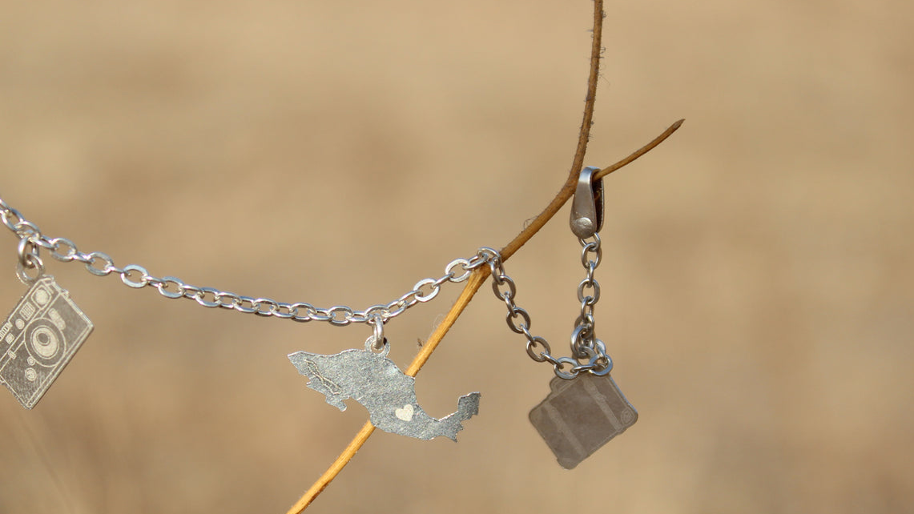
| distance from camera to the hanging pendant near (380, 392) | 14.8 cm. |
| est. length of the hanging pendant near (380, 392) | 2.0 cm. |
| object width the suitcase charm near (581, 416) | 1.1 cm. |
| the suitcase charm near (581, 416) distance from lens | 16.0 cm. |
